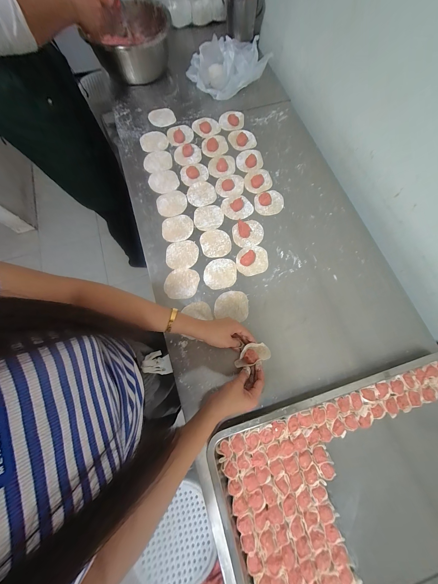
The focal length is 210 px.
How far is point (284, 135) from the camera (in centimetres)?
66.4

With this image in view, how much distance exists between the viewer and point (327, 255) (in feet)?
1.822

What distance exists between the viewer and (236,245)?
571mm

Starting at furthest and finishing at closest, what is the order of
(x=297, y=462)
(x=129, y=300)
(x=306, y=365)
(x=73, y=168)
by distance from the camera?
(x=73, y=168) → (x=306, y=365) → (x=297, y=462) → (x=129, y=300)

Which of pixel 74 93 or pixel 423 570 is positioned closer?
pixel 423 570

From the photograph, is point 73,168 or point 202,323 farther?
point 73,168

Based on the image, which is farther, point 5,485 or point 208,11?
point 208,11

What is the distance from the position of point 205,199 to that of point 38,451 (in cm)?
60.4

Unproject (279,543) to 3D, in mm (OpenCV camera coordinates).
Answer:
(107, 437, 390)

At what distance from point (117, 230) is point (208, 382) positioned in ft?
2.998

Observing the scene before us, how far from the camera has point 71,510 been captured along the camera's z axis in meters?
0.166

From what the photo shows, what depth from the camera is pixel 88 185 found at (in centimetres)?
94.4

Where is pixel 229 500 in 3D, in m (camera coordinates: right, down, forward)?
(0.022, 0.388, 0.417)

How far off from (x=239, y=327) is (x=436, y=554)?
0.563 metres

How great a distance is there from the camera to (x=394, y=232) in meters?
0.534

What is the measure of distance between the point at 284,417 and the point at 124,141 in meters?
0.910

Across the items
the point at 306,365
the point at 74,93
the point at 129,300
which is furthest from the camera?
the point at 74,93

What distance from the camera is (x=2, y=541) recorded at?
13.7cm

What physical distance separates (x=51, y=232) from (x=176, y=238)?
1603mm

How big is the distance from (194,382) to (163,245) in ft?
1.160

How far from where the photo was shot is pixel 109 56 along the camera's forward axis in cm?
81.4

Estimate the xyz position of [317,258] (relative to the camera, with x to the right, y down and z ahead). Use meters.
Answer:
(0.264, -0.093, 0.552)

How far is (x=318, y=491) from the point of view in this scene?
41.1cm
